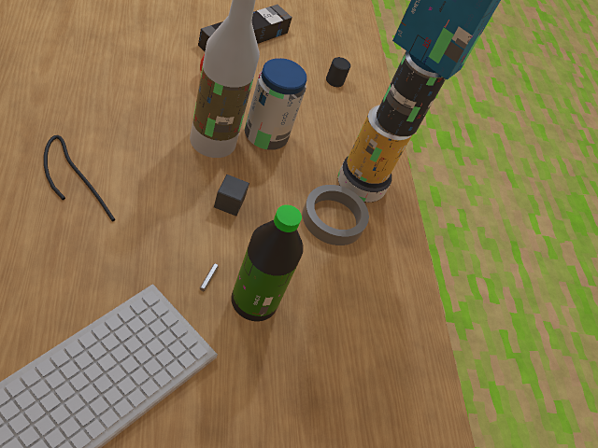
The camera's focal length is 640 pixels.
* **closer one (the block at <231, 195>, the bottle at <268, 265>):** bottle
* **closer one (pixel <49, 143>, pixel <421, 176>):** pixel <49, 143>
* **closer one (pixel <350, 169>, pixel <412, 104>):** pixel <412, 104>
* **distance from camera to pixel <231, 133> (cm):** 99.5
